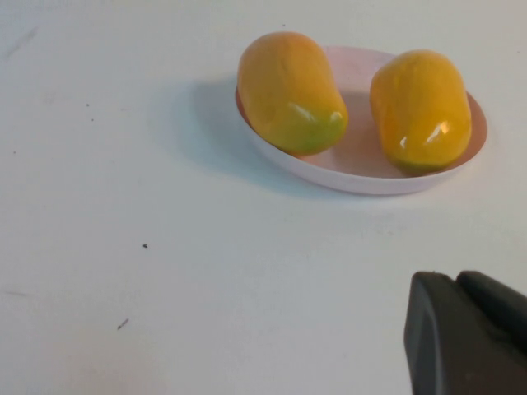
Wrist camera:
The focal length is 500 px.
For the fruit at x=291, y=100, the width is 0.063 m.
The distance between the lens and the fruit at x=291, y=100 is 0.309 m.
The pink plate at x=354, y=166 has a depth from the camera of 0.347 m.
